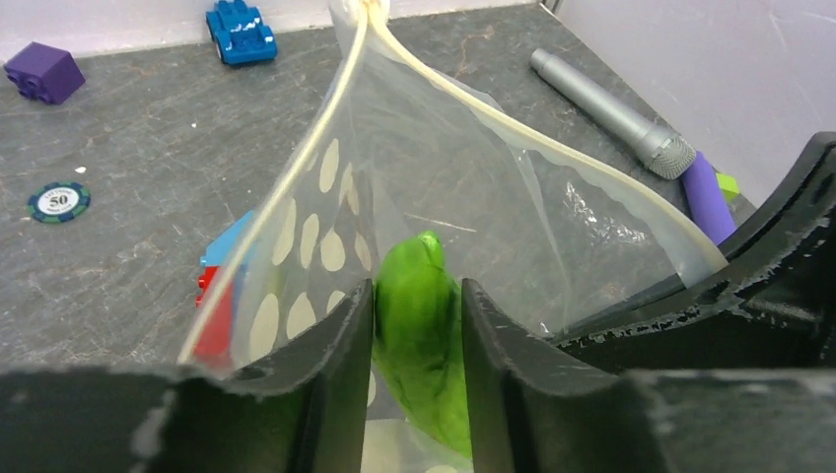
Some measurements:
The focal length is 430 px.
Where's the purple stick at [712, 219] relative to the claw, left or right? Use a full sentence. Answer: In the photo, the purple stick at [712, 219] is found to the right of the gripper.
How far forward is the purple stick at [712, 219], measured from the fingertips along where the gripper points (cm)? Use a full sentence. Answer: Looking down the gripper's axis, the fingertips are behind the purple stick at [712, 219] by 20.6 cm.
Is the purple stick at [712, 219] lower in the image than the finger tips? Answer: No.
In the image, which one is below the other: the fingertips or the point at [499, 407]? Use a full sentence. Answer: In the image, the point at [499, 407] is below the fingertips.
